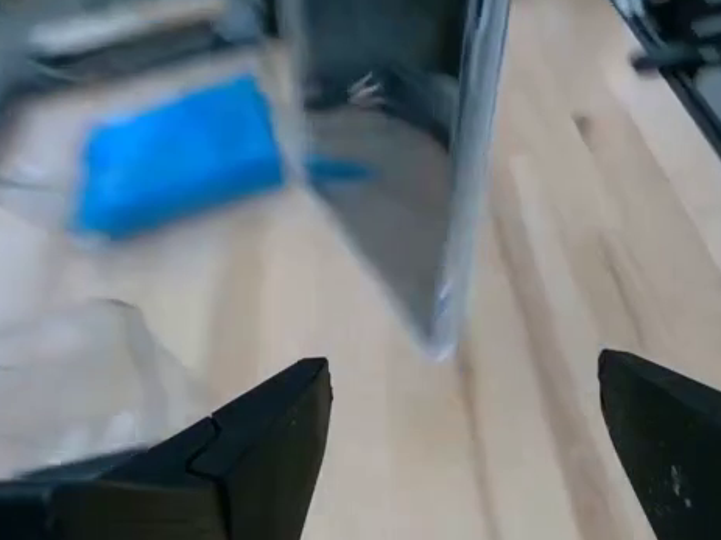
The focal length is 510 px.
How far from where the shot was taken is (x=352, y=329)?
0.387 m

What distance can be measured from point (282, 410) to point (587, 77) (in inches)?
21.19

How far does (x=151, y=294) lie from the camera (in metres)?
0.462

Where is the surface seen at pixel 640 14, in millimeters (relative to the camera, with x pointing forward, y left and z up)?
(537, -315, 289)

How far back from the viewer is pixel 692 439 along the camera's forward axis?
0.070 metres

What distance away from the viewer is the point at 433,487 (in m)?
0.303

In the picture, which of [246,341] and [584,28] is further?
[584,28]

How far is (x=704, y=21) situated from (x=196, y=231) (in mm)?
590

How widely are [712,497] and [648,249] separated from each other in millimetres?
345

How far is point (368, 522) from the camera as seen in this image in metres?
0.301

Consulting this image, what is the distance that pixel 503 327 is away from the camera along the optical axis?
1.165ft

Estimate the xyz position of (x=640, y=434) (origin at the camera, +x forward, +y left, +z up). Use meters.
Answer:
(0.083, -0.049, -0.029)

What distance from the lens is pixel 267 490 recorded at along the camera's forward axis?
74 mm

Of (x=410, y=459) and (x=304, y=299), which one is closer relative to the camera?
(x=410, y=459)

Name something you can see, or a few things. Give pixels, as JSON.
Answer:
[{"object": "case", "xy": [466, 164]}]

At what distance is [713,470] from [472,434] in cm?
26.2

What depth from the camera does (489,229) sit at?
0.412 m

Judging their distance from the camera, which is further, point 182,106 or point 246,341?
point 182,106
